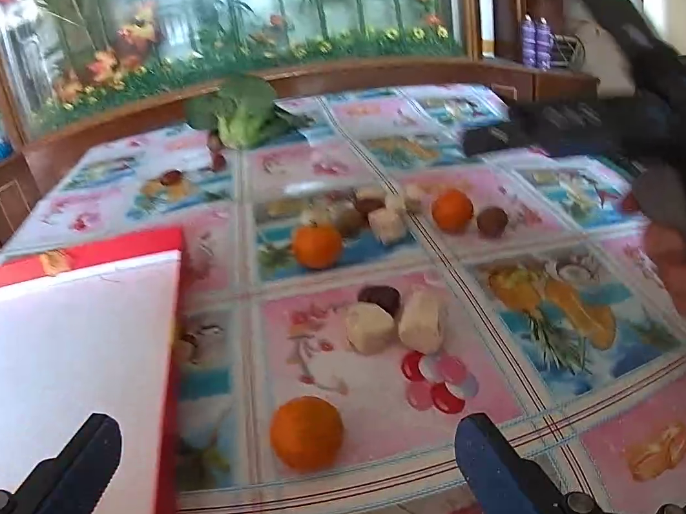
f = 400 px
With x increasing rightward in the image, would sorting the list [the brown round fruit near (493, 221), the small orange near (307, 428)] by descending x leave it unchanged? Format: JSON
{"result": "yes"}
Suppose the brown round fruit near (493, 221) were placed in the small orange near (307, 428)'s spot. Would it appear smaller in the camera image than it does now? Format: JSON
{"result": "no"}
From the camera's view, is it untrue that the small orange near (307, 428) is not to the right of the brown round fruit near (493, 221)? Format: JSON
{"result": "no"}
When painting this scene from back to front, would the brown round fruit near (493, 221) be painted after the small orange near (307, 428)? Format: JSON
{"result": "no"}
